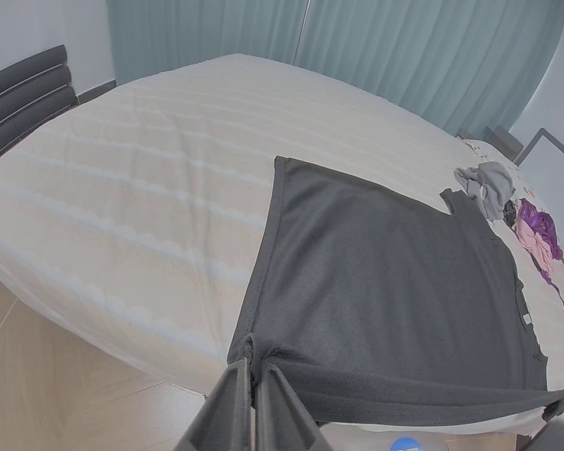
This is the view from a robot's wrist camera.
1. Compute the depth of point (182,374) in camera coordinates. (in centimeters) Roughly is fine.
Estimated at 18 centimeters.
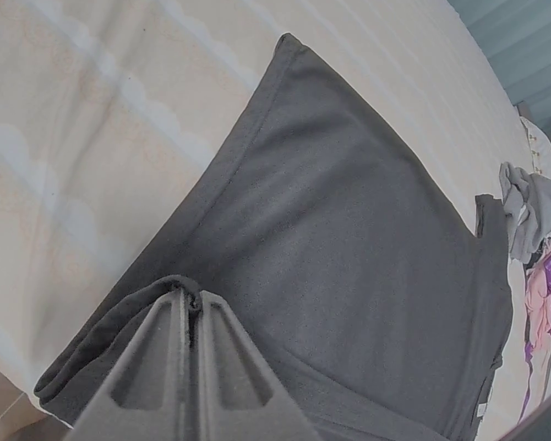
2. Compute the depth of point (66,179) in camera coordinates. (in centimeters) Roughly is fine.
Estimated at 12 centimeters.
